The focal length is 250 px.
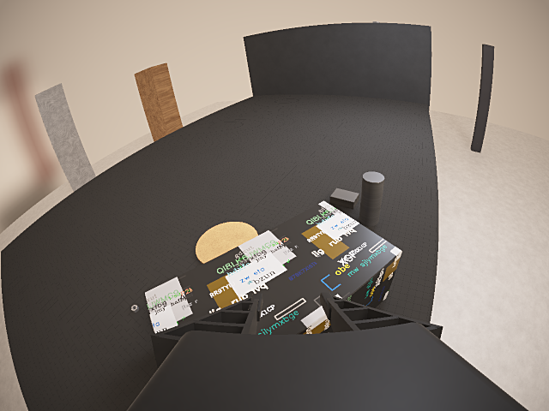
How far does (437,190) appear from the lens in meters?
0.420

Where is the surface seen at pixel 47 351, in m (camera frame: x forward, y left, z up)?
(0.214, 0.349, -0.225)

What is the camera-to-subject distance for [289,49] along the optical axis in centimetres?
117.9

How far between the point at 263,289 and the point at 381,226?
0.245m

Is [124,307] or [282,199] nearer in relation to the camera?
[124,307]

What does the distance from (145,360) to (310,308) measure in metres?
0.215

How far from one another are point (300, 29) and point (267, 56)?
10.59 inches

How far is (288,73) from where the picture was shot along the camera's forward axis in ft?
4.175

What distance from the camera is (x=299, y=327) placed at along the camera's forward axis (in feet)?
0.557

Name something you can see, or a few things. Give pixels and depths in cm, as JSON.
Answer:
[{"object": "cylinder", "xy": [371, 198], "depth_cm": 34.1}, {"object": "box", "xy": [285, 275], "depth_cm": 21.4}, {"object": "coaster", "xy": [223, 240], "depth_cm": 38.5}, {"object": "block", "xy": [344, 198], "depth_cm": 41.5}]

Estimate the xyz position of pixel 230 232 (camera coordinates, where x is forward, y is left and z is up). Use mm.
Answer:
(399, 72, -44)

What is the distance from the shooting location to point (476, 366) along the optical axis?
0.624 m

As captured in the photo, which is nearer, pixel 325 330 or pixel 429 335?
pixel 429 335

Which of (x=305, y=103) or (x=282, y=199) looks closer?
(x=282, y=199)

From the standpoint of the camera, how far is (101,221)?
1.615ft

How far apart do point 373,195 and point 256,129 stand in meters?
0.605

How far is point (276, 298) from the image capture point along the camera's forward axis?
19.5cm

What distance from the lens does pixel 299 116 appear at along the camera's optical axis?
926mm
